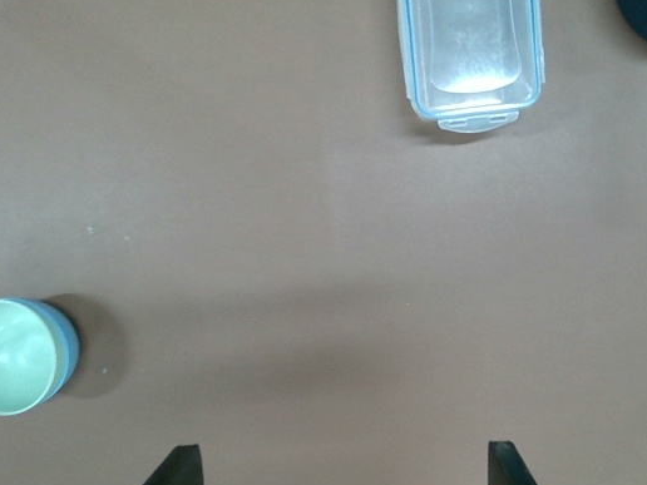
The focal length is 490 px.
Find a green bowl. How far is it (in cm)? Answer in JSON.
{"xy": [9, 356], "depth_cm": 60.3}
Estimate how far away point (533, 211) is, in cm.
57.7
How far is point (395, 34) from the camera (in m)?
0.560
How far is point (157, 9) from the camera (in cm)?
56.8
